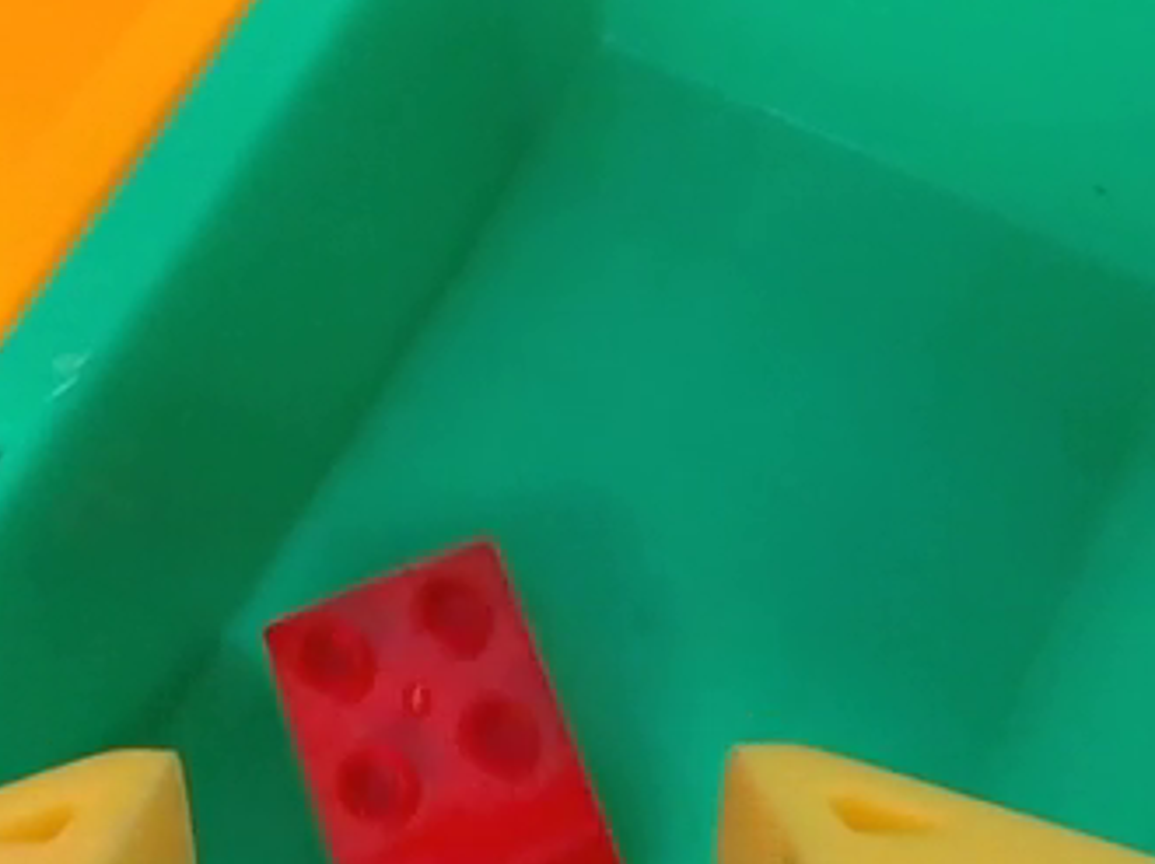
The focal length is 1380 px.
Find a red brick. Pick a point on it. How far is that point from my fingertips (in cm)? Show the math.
Where the fingertips would meet: pixel (450, 820), depth ≈ 9.3 cm
Red brick: pixel (446, 760), depth ≈ 16.5 cm
Ahead = object depth - fingertip depth = 16.5 - 9.3 = 7.2 cm
Right of the fingertips ≈ 0.1 cm
Down from the fingertips ≈ 2.0 cm
Distance = √(ahead² + right² + down²) = √(7.2² + 0.1² + 2.0²) = 7.5 cm
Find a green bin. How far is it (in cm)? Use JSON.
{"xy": [901, 159], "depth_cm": 20.3}
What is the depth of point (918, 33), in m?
0.178
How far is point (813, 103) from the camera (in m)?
0.204
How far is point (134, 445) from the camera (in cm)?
14.2
